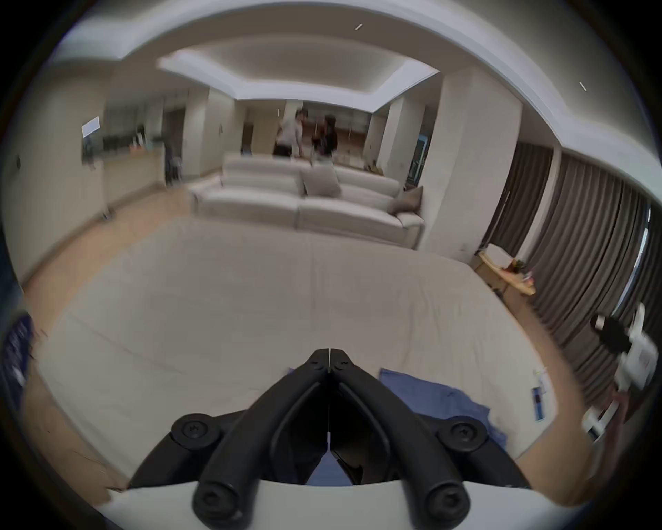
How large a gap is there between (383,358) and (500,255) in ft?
6.156

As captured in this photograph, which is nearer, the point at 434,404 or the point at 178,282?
the point at 434,404

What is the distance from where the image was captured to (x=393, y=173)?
3.360 meters

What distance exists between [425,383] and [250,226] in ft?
3.315

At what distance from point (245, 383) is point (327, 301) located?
0.341m

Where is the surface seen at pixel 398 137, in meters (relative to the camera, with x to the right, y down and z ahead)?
(1.237, -2.360, 2.968)

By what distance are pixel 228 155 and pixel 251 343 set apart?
2.593m

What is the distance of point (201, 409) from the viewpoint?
254 millimetres

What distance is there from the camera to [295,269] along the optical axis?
71.2 centimetres

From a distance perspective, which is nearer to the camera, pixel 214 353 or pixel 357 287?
pixel 214 353

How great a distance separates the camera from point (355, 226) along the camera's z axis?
1.955 metres

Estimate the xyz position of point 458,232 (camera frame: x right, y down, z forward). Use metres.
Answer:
(1.397, -0.368, 1.848)

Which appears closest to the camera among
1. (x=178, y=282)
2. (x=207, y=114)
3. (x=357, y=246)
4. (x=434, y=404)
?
(x=434, y=404)

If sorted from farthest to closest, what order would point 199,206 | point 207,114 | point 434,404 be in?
1. point 207,114
2. point 199,206
3. point 434,404

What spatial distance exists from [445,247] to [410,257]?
4.198 feet

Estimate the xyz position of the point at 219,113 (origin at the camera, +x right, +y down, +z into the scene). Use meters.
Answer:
(-2.822, -3.876, 3.423)

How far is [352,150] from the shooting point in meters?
5.021

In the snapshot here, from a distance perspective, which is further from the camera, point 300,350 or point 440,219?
point 440,219

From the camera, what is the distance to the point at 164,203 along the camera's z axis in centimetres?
229.0

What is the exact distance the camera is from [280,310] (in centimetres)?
52.9

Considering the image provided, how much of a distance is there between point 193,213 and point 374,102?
4895mm

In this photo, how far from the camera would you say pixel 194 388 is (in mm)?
283

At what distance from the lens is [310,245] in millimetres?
907
